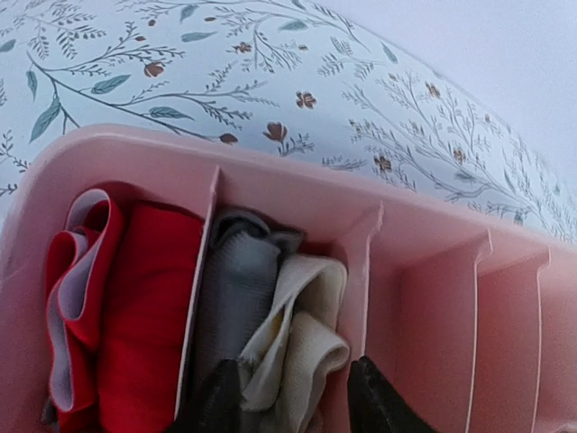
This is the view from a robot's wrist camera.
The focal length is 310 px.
Operator: Moving sideways at a steady speed, the red roll at (136,299) would exit the picture quickest by heading which way, right or left?
Robot: Left.
Operator: Suppose the rolled grey briefs at (239,289) leans over sideways onto the red roll at (136,299). Which side of the rolled grey briefs at (239,289) should be propped, right or left, camera's view?
Robot: Left.
